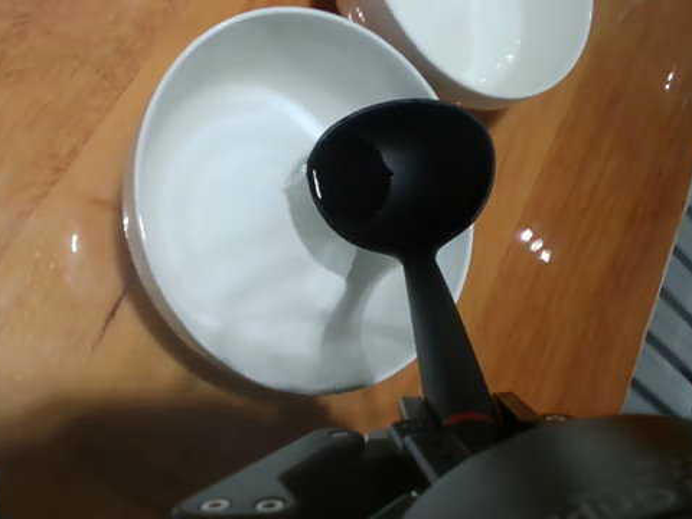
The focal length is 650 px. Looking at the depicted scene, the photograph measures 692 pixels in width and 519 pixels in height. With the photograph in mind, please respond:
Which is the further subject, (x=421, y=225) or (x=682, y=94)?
(x=682, y=94)

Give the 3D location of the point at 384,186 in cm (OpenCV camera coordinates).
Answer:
(1.7, -3.3, 29.5)

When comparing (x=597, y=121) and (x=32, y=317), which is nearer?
(x=32, y=317)

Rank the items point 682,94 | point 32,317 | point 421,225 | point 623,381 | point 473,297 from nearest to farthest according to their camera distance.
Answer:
point 421,225
point 32,317
point 473,297
point 623,381
point 682,94

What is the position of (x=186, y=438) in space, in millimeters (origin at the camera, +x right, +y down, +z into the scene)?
(-84, 95, 346)

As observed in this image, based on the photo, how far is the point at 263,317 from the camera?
361 millimetres

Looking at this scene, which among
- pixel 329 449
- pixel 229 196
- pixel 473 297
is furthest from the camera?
pixel 473 297

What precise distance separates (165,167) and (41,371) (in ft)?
0.378

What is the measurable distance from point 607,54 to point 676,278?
20.7 cm

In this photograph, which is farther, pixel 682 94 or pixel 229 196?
pixel 682 94

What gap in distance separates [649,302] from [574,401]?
0.414 ft

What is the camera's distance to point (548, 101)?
1.710 ft

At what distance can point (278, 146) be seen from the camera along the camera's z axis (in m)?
0.380

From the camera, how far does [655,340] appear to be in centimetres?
56.2

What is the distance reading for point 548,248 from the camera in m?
0.506

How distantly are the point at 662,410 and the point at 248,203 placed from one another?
1.335 feet

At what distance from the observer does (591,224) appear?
534mm

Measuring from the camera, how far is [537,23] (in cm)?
45.7

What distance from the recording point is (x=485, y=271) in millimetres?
470

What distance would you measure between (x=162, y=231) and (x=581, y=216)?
346mm

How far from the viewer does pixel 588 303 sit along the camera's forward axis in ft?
1.717

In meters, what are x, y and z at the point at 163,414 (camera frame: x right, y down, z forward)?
(-0.095, 0.081, 0.341)

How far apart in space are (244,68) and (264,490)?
262 mm
